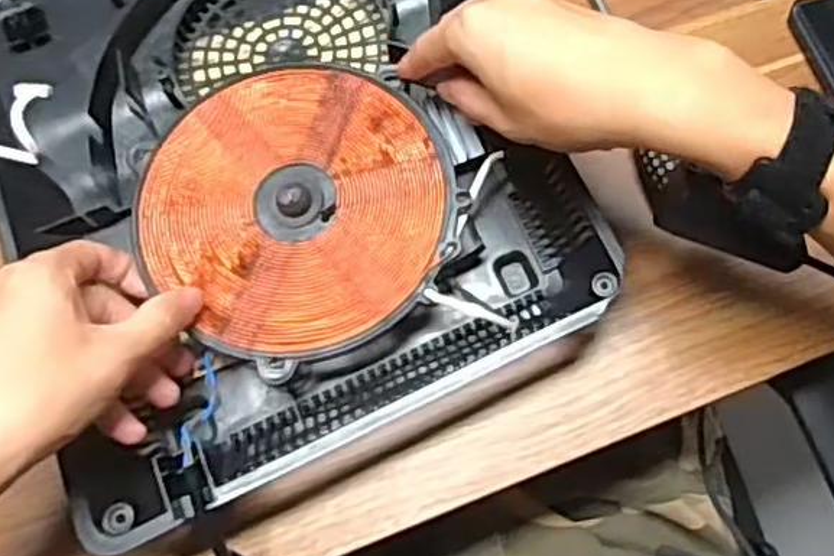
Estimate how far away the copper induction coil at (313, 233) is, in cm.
43.3
